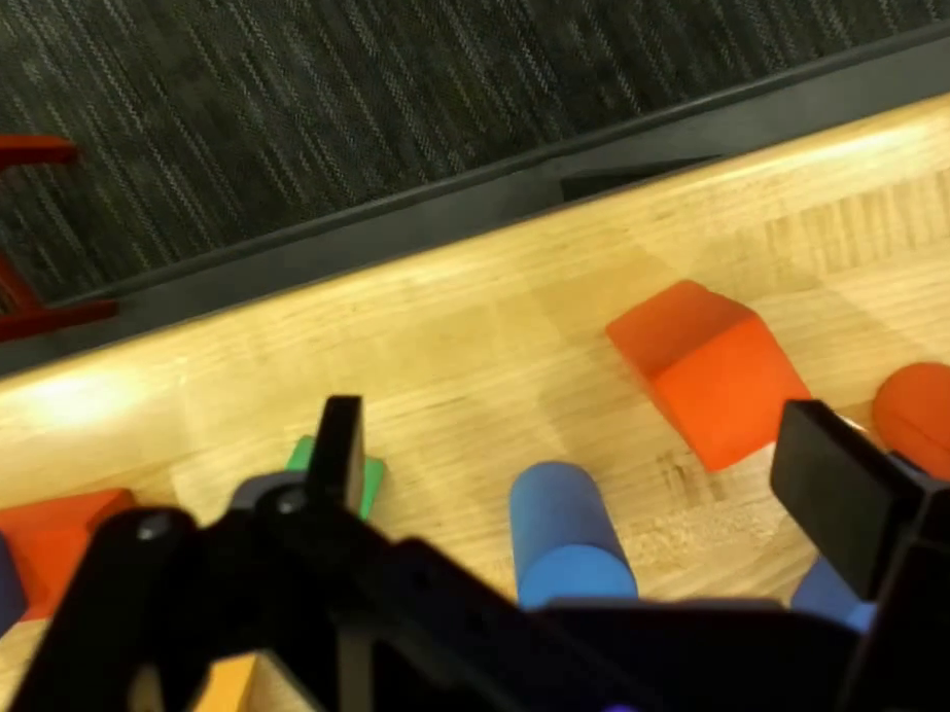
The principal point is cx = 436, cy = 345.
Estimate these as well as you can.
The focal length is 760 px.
Could you estimate the x, y, z coordinates of the blue cylinder relative to the camera? I'd like them in m, and the axes are x forward, y right, z down.

[0.232, 0.043, 0.069]

